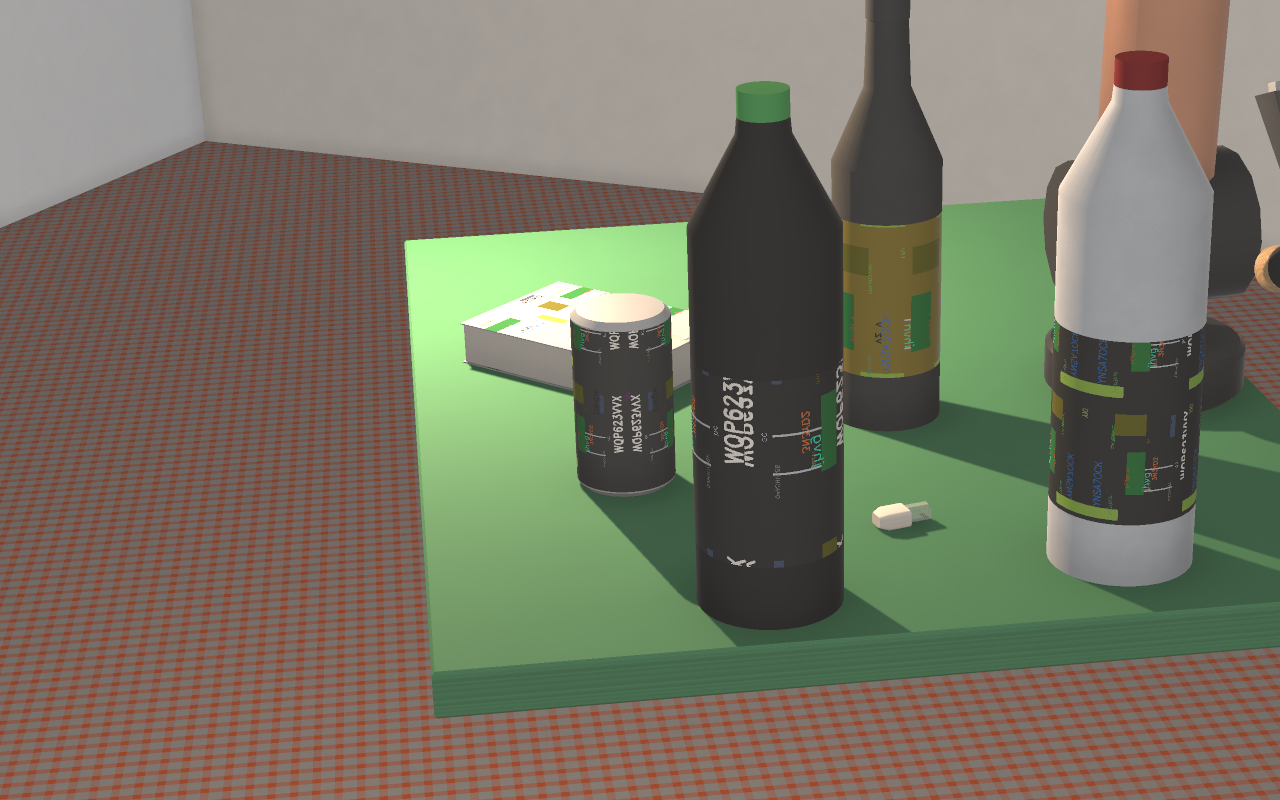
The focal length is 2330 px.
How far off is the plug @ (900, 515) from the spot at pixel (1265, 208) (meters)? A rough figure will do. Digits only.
3.5
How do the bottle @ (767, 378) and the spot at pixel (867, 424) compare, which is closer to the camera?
bottle @ (767, 378)
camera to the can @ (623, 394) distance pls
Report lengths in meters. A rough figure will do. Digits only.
1.5
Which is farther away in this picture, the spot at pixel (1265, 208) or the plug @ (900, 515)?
spot at pixel (1265, 208)
